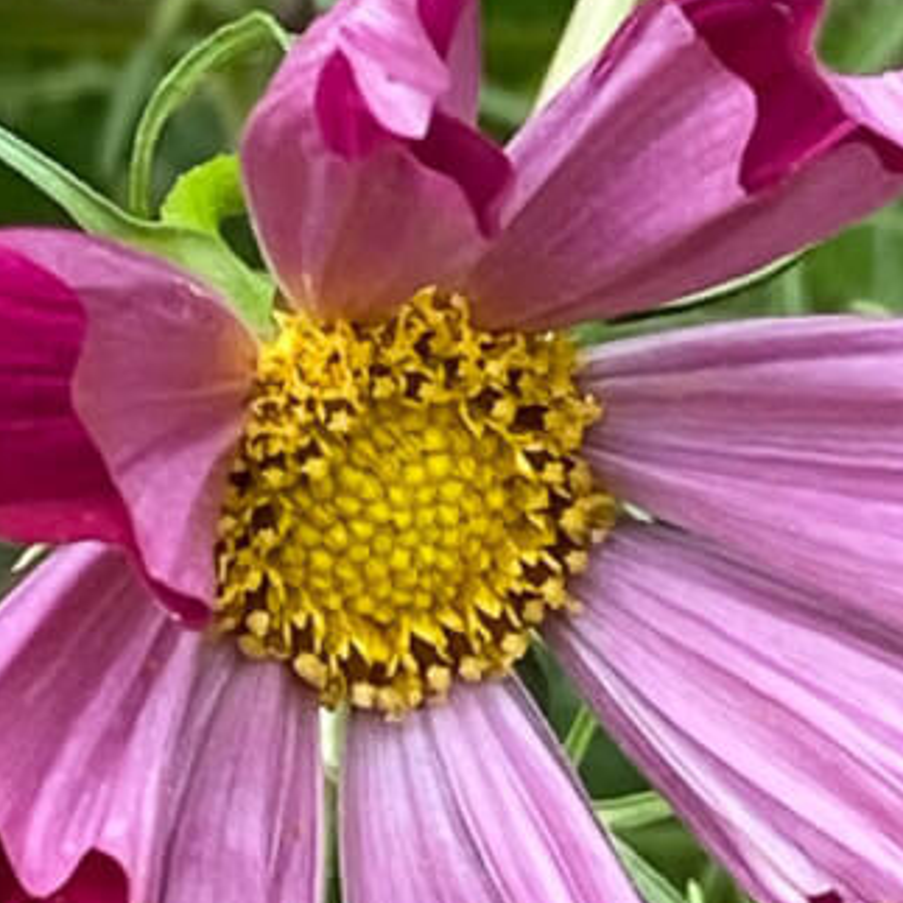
**Planning a pinch grasp on the disc floret: how wide is it in meters? Reply in plain English.**
Just about 0.015 metres.

**What depth does the camera see the disc floret at in meters? Reply in plain English.**
Close to 0.171 metres.

